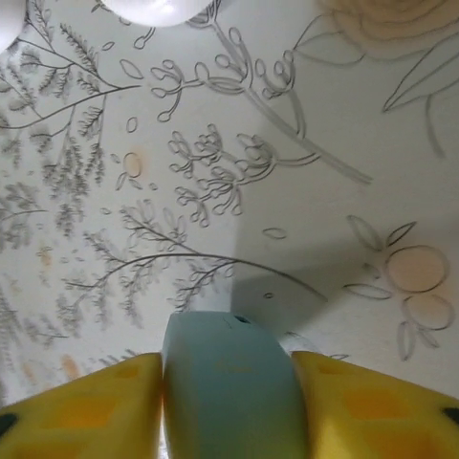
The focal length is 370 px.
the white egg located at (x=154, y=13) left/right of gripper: Left
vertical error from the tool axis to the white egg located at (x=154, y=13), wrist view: 0.081 m up
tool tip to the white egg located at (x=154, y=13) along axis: 0.032 m
